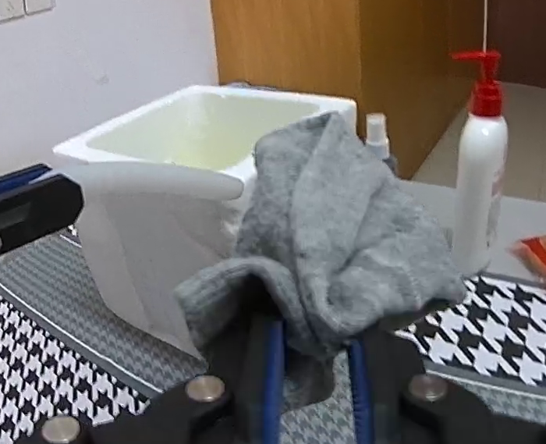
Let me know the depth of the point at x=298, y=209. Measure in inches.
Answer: 4.5 in.
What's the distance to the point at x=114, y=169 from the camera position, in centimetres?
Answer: 29.9 cm.
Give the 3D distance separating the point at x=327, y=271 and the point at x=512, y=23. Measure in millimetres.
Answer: 3885 mm.
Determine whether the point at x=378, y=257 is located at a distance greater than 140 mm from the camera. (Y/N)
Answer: N.
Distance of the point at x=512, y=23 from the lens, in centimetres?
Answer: 316.2 cm.
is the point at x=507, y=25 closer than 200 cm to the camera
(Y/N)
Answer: N.
